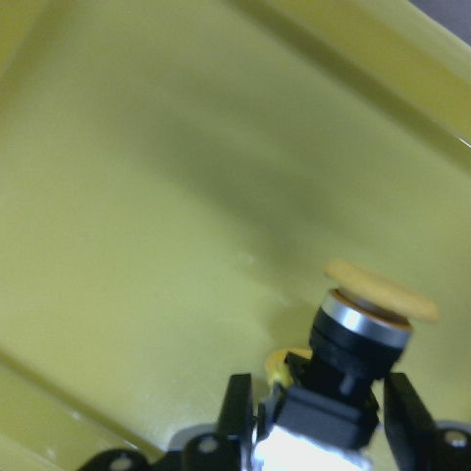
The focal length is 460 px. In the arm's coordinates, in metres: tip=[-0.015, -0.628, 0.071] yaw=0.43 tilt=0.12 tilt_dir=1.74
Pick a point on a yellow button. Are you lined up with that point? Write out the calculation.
Yellow button: pixel (360, 339)
Where the gripper would land: (317, 399)
Offset right in the picture ≈ 0.011 m
Offset up in the picture ≈ 0.026 m
Picture right, in the arm's axes = (cos(yaw), sin(yaw)) = (cos(0.43), sin(0.43)) = (0.909, 0.417)
Picture up, in the arm's axes = (-sin(yaw), cos(yaw)) = (-0.417, 0.909)
Move = offset right × picture right + offset up × picture up = 0.011 × (0.909, 0.417) + 0.026 × (-0.417, 0.909) = (-0.001, 0.028) m
Target = tip + move = (-0.015, -0.628) + (-0.001, 0.028) = (-0.016, -0.600) m
Distance to move = √((-0.001)² + 0.028²) = 0.028 m
Lined up (within 0.02 m)? 0.028 ≥ 0.02, so no
